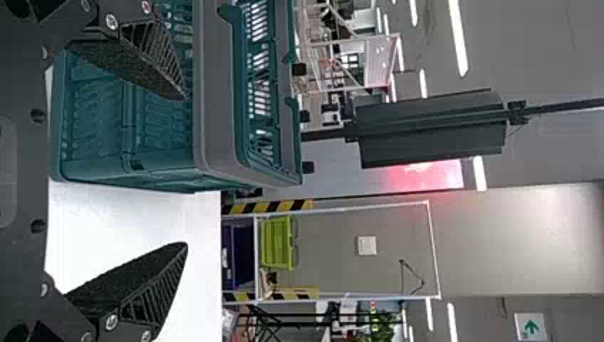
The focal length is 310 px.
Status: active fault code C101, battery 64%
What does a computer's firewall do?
Blocks unwanted network traffic

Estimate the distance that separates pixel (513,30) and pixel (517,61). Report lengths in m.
~0.36 metres

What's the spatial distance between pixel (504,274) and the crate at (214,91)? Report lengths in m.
~2.34 metres

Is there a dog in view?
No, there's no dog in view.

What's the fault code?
The fault code is C101.

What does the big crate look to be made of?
It looks like it's made of plastic.

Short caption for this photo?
Gripper beside a teal crate

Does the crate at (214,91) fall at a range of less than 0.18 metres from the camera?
No

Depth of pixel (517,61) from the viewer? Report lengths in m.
~3.02 metres

